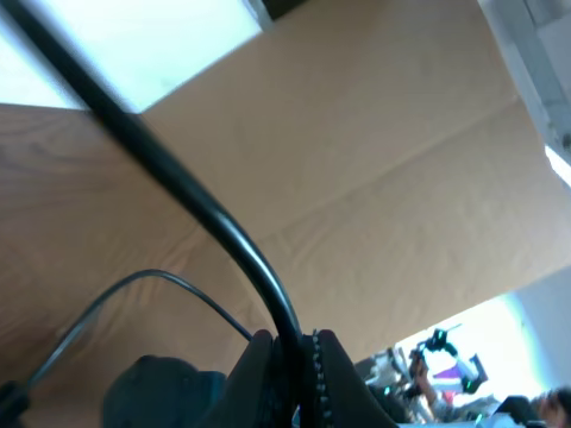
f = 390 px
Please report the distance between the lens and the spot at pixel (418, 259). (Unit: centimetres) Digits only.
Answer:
94.4
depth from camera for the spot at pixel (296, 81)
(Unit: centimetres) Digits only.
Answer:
88.7
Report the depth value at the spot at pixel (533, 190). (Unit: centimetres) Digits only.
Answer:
88.7
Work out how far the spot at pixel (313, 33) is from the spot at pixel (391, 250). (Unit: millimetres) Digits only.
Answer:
540
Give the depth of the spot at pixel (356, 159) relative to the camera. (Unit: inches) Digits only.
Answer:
35.7
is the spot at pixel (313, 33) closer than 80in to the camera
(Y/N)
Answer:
Y.
